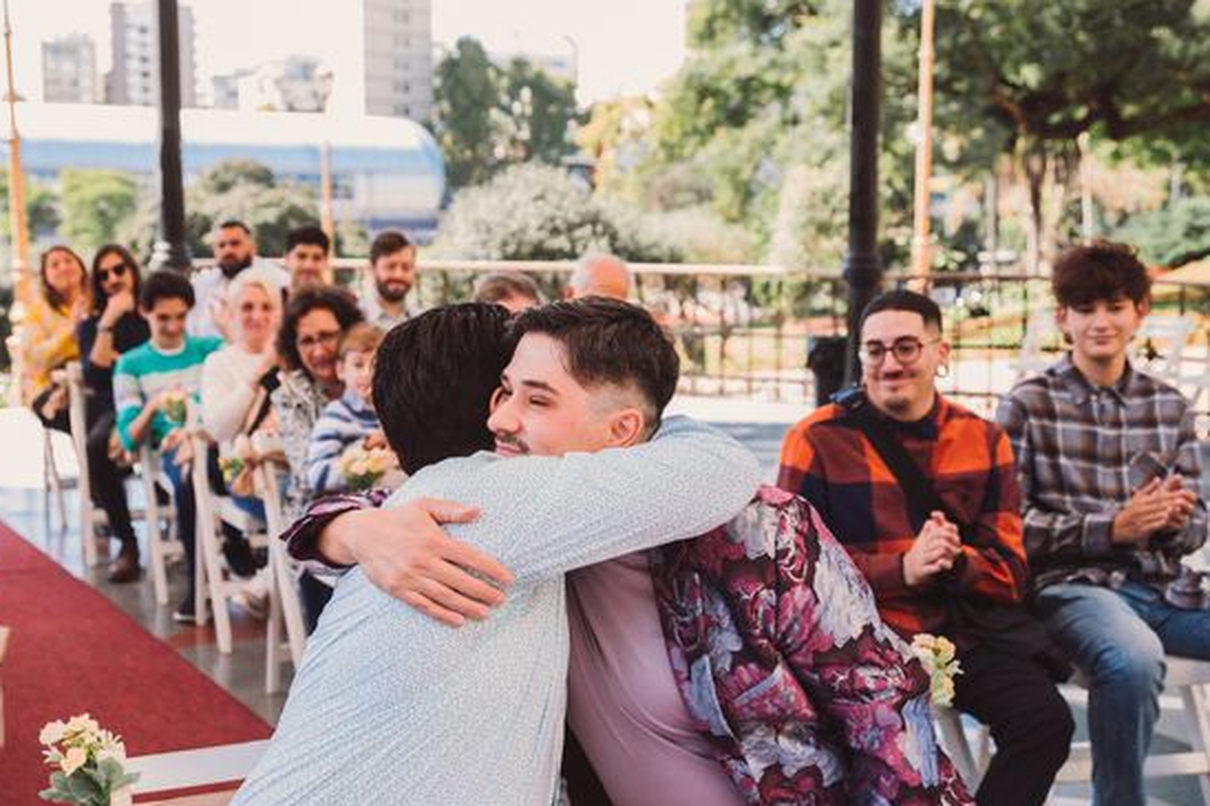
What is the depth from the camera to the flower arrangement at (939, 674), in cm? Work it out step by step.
Opposite edges: (923, 633), (951, 706)
Real size across the line of sight ≈ 11.5 cm
Size in pixels = √((951 - 923)² + (706 - 633)²) = 78 px
Focal length ≈ 1530 px
Distance = focal length × real size / size in pixels = 1530 × 11.5 / 78 = 225.6 cm
